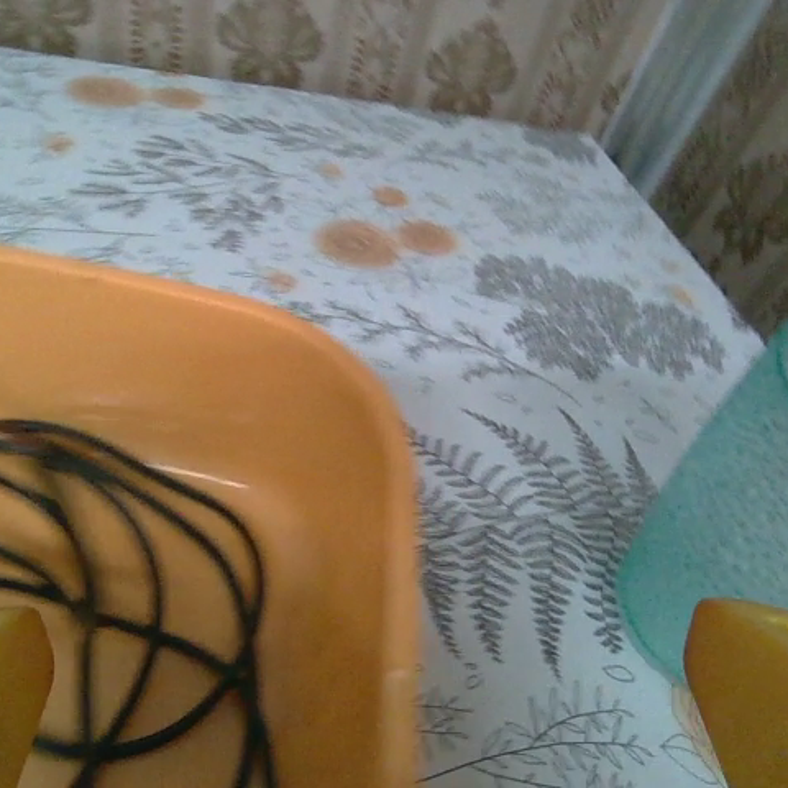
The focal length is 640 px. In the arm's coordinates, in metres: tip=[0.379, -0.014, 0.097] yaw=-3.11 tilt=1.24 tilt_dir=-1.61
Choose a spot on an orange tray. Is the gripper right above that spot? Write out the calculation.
Orange tray: pixel (227, 393)
Spot straight below the gripper: (323, 734)
Offset right in the picture ~ -0.029 m
Offset up in the picture ~ 0.084 m
Picture right, in the arm's axes = (cos(yaw), sin(yaw)) = (cos(-3.11), sin(-3.11)) = (-1.000, -0.032)
Picture up, in the arm's axes = (-sin(yaw), cos(yaw)) = (0.032, -1.000)
Move = offset right * picture right + offset up * picture up = -0.029 * (-1.000, -0.032) + 0.084 * (0.032, -1.000) = (0.032, -0.083) m
Goal = tip + move = (0.379, -0.014) + (0.032, -0.083) = (0.411, -0.097) m
Length of the move = sqrt(0.032**2 + (-0.083)**2) = 0.089 m
Lined up (within 0.02 m)? 0.089 >= 0.02, so no
